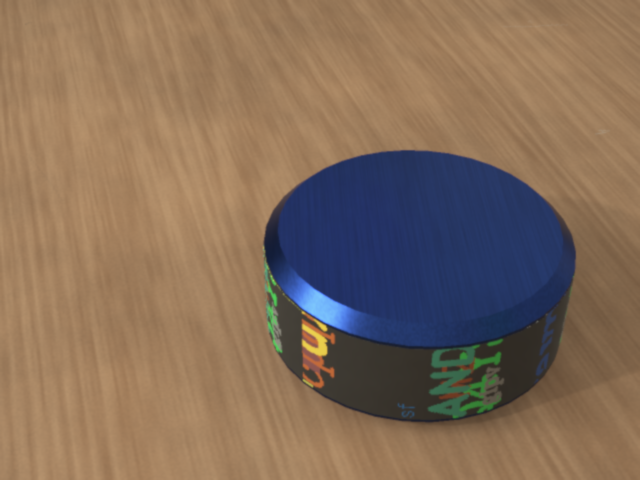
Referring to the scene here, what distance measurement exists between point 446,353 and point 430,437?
0.03m

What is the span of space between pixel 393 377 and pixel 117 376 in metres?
0.08

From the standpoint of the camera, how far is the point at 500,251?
0.26 m

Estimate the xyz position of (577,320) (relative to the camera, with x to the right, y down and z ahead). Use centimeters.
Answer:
(7.6, 2.4, 29.5)

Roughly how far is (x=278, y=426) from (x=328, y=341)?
0.03 m

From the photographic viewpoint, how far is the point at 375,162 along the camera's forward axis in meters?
0.30

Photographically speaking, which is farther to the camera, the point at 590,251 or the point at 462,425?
the point at 590,251

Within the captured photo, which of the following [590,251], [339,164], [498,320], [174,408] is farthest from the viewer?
[590,251]

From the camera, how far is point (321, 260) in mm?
261

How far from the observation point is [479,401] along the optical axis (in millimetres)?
257

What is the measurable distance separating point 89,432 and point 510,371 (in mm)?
110

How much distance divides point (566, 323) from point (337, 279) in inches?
3.12

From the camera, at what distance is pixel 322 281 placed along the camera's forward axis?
0.26 metres

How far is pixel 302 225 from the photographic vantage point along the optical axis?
27.3 cm

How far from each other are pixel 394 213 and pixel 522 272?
4.0cm

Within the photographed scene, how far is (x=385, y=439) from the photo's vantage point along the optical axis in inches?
10.21

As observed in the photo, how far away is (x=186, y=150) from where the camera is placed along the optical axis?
0.37 meters

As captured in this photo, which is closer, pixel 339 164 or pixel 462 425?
pixel 462 425

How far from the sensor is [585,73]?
16.26 inches

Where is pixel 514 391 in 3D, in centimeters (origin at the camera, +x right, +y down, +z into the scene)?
(5.1, 4.0, 26.2)

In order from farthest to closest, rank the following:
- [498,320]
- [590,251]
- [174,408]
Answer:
[590,251] → [174,408] → [498,320]

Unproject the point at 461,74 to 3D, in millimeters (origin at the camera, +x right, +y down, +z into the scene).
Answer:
(58, -68, 412)
